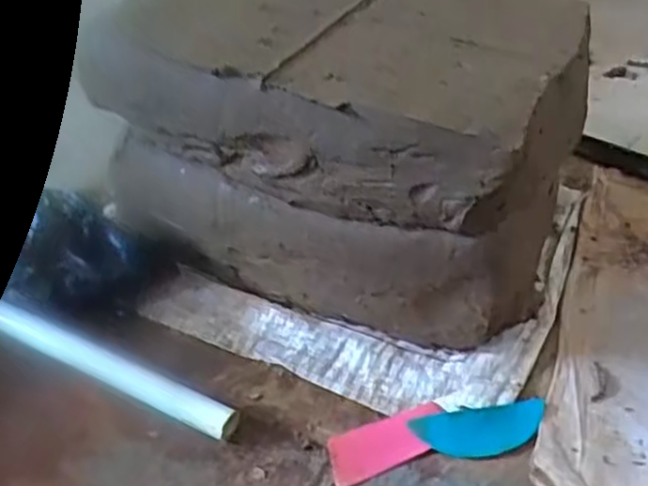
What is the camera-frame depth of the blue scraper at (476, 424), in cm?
61.1
